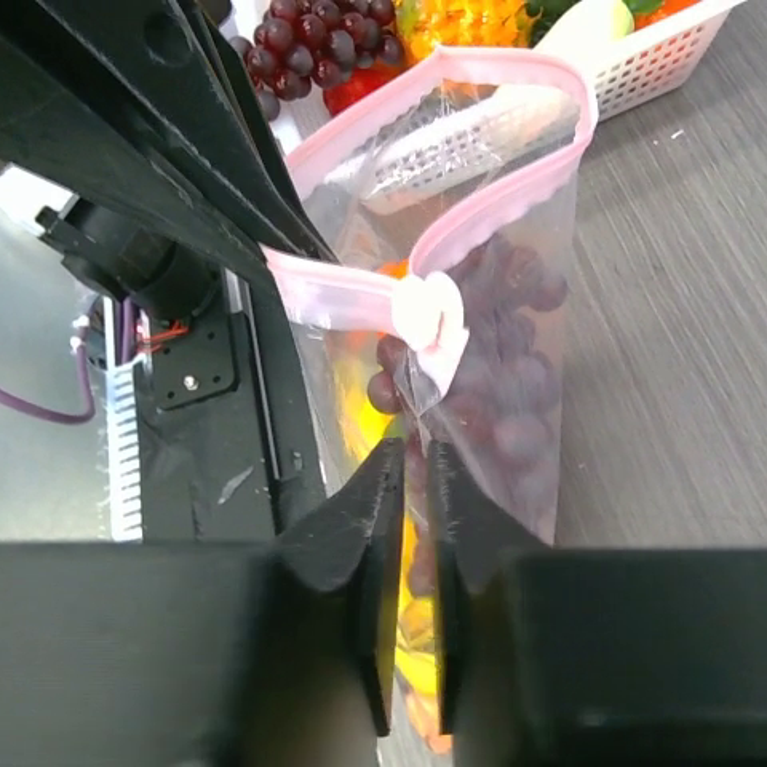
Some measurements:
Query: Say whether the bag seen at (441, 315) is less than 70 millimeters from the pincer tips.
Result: Yes.
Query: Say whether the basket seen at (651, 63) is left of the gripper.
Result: No.
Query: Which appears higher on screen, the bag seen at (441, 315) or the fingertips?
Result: The bag seen at (441, 315).
